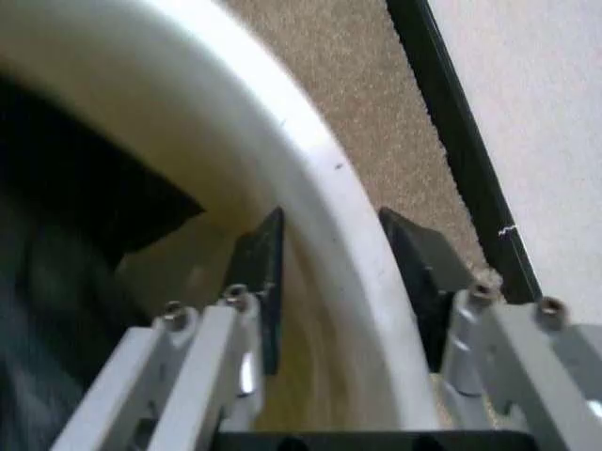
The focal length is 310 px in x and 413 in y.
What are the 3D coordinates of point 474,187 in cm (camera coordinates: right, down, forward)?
(20.2, -3.4, 34.5)

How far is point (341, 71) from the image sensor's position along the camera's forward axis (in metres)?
0.359

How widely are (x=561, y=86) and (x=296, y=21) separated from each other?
0.257 meters

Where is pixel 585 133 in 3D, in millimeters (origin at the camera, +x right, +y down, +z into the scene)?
(218, -53, 227)

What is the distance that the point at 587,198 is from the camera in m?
0.242

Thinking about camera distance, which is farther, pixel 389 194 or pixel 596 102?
pixel 389 194

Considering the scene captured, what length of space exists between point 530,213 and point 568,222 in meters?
0.035

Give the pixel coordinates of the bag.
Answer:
[56,244]

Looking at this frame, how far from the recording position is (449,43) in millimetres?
312

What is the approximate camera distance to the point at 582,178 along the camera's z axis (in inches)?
9.44

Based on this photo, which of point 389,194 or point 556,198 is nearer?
point 556,198

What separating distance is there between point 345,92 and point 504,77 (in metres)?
0.158

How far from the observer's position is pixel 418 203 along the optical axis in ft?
1.195

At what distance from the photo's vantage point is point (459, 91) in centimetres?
32.1

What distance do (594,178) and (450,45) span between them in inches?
6.17

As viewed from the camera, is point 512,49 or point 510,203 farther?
point 510,203

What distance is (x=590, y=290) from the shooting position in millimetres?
269

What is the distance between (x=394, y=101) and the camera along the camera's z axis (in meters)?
0.365
